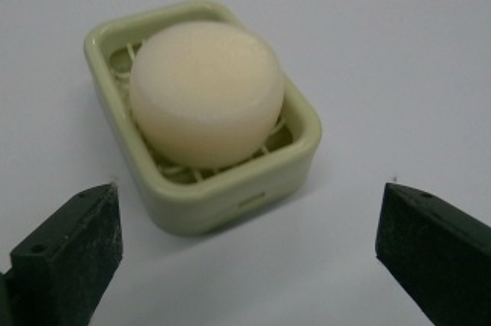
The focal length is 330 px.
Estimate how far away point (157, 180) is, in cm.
13.0
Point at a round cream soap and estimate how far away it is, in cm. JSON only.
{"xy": [206, 92], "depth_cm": 13.4}
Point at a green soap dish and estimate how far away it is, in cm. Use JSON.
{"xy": [287, 165], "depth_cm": 14.0}
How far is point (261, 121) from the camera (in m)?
0.136
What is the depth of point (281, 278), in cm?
14.4
